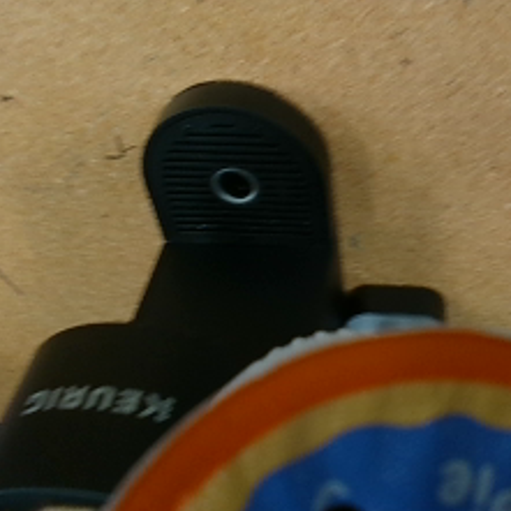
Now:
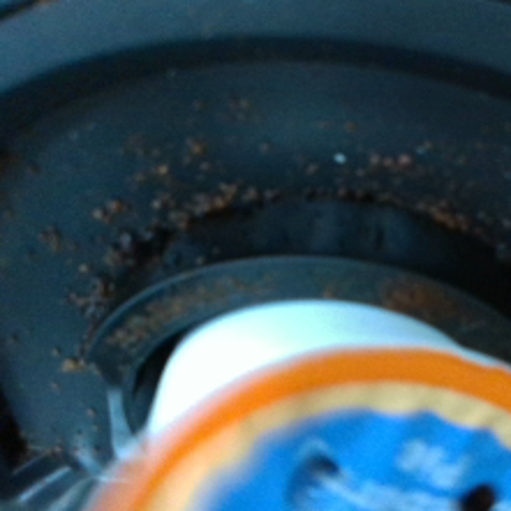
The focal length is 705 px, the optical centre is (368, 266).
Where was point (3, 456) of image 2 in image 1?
out of view
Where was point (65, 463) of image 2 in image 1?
out of view
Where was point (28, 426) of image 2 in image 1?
out of view
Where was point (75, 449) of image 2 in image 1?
out of view
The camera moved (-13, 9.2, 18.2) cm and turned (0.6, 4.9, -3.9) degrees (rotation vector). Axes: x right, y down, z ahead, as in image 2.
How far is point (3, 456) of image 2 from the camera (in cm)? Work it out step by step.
Match in image 1: out of view, so can't triangulate
Depth ~ 10.4 cm
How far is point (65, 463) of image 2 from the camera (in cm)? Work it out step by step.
Match in image 1: out of view, so can't triangulate
Depth ~ 11.1 cm
